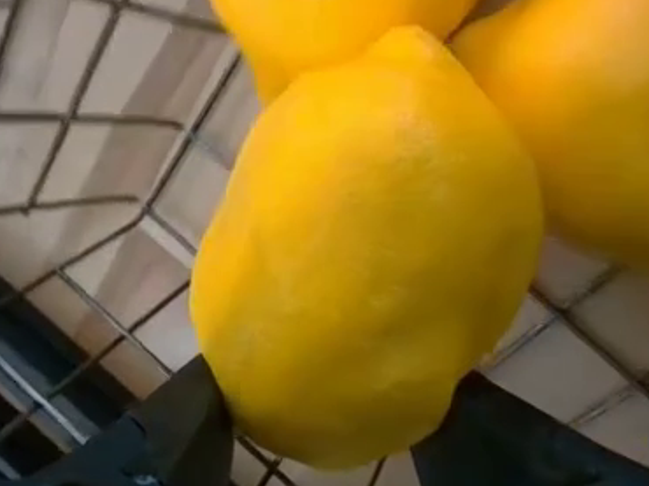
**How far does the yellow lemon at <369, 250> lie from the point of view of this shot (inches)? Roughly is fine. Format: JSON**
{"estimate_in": 3}

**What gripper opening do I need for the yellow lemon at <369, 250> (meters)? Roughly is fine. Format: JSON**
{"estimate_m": 0.05}

